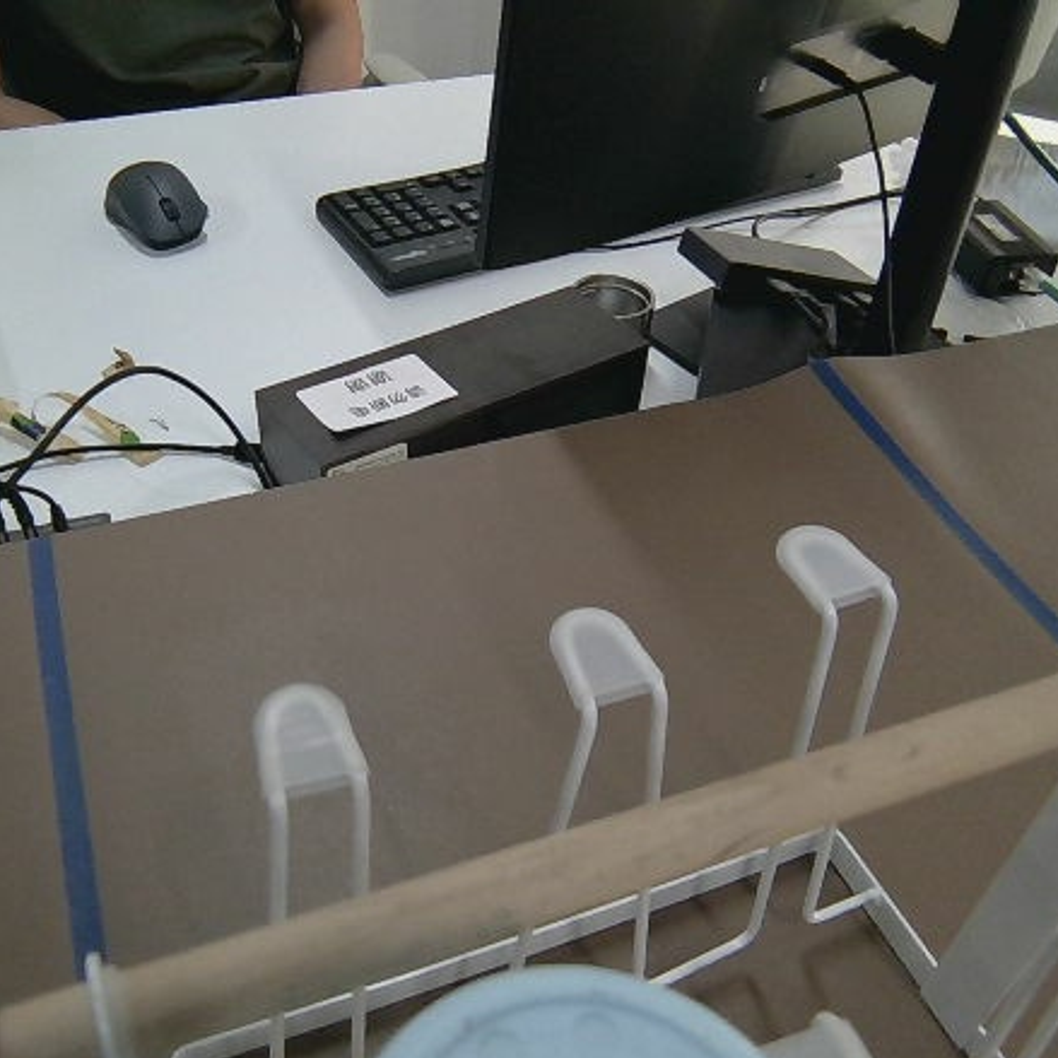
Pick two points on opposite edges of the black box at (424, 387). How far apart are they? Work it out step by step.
Actual span ≈ 23.6 cm
Edge pixels: (259, 423), (643, 340)
Span in pixels = √((643 - 259)² + (423 - 340)²) = 393 px
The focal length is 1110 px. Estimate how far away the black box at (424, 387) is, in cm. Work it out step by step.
Depth = focal length · actual span / span in pixels = 1110 · 23.6 / 393 = 66.7 cm
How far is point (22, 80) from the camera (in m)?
1.23
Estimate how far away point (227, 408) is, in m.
0.73
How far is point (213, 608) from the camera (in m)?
0.46
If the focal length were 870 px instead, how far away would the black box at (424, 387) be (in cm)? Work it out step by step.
Depth = focal length · actual span / span in pixels = 870 · 23.6 / 393 = 52.2 cm
